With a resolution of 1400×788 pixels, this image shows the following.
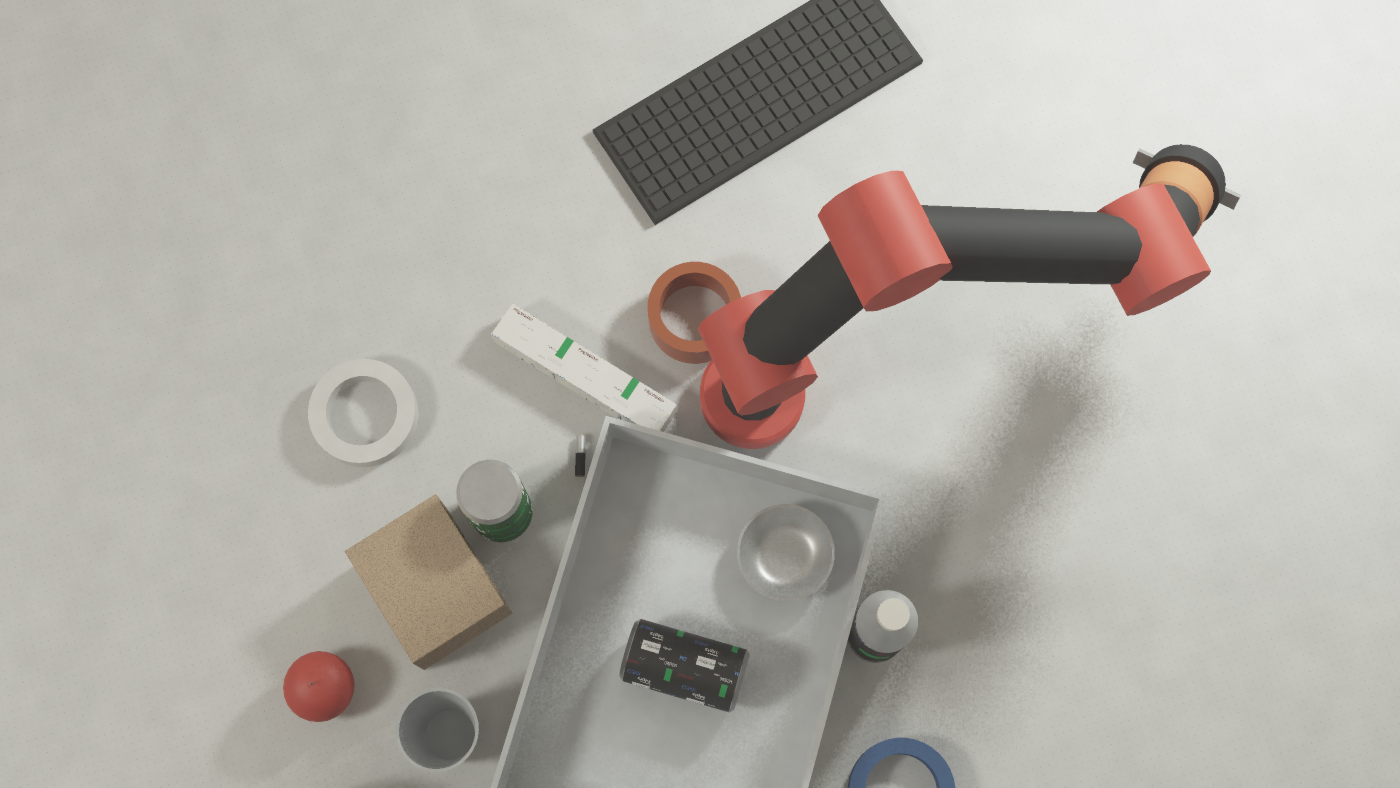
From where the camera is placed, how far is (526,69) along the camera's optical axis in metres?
1.997

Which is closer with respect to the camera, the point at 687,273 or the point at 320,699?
the point at 320,699

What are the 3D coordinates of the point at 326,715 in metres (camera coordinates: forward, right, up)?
(1.778, -0.377, -0.324)

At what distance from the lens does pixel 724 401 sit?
186.4 cm

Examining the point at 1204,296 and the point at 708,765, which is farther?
the point at 1204,296

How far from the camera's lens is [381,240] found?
1.948 m

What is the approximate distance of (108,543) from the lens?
186.8 cm

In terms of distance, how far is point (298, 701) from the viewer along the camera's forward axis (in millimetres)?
1769

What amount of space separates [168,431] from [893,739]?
835mm

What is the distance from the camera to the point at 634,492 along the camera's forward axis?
1.878m

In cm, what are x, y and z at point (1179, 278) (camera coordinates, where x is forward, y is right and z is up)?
(159.2, 43.3, 10.4)

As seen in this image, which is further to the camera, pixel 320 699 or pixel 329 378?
pixel 329 378

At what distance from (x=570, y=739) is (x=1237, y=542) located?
73.2 cm

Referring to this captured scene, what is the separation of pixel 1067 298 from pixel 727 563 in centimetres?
47.5

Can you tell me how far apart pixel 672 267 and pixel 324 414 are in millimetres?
402

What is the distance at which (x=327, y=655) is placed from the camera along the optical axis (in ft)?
5.878

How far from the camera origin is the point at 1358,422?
1.900 m

